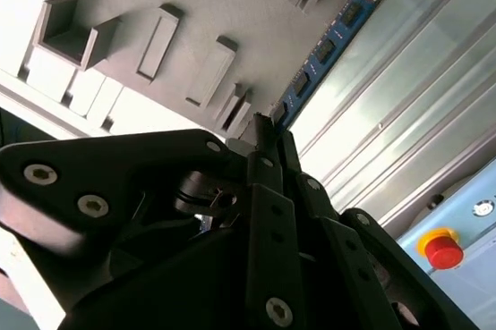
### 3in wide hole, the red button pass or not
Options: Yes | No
Yes

